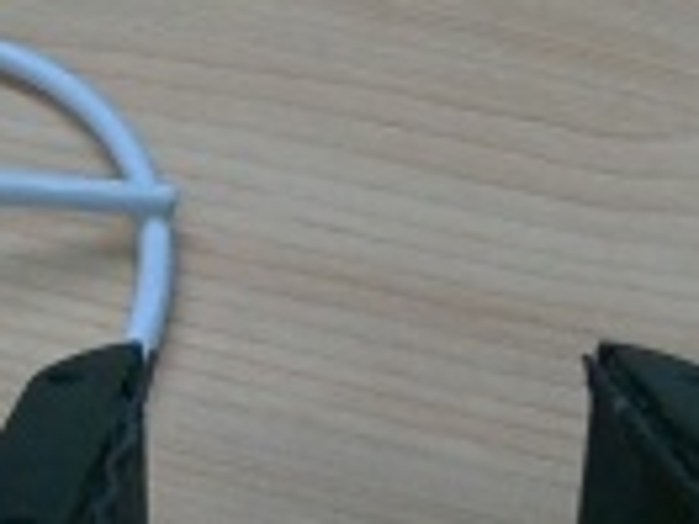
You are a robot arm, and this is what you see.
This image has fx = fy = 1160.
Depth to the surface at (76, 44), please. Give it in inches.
Approximately 9.1 in
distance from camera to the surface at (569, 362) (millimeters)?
Approximately 181 mm
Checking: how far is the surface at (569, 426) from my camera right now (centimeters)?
Approximately 17.3 cm
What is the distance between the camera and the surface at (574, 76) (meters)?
Approximately 0.227 m
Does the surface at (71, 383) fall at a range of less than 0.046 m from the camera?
No
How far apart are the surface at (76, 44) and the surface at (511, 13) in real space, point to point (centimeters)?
Approximately 8.7 cm
